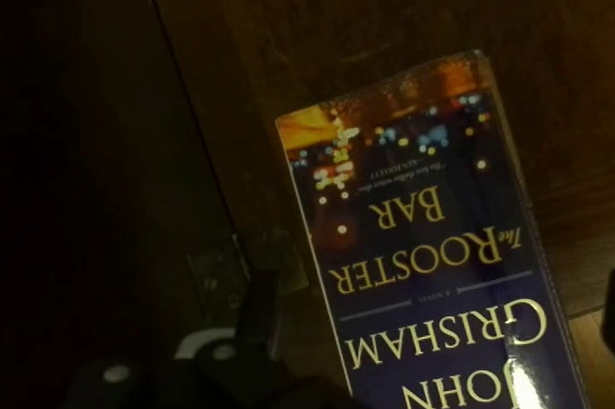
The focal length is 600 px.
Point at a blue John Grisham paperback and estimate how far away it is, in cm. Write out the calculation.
Position in the image: (450, 327)
Opposite edges: (323, 290), (536, 232)
Size in pixels = sqrt((536 - 323)**2 + (290 - 232)**2) = 221 px
Physical size ~ 10.5 cm
Depth = focal length * physical size / size in pixels = 600 * 10.5 / 221 = 28.5 cm
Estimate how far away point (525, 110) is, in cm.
30.6
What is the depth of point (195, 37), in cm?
35.6
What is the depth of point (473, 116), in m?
0.281
